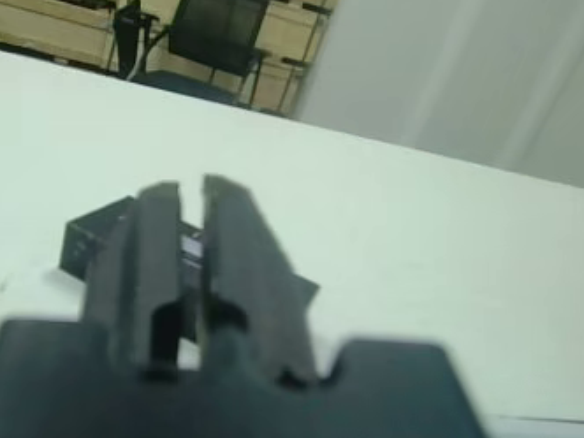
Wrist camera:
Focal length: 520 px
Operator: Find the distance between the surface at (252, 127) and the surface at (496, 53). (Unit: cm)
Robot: They're about 243.5 cm apart.
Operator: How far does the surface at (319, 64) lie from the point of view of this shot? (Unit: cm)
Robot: Its depth is about 259.7 cm.
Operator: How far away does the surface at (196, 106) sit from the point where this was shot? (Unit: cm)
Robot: The camera is 61.2 cm from the surface at (196, 106).
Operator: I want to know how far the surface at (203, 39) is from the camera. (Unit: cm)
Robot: That's 225.3 cm.
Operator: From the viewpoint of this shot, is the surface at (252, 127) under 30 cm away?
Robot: No.
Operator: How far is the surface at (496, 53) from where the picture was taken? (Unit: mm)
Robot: It's roughly 2717 mm from the lens.
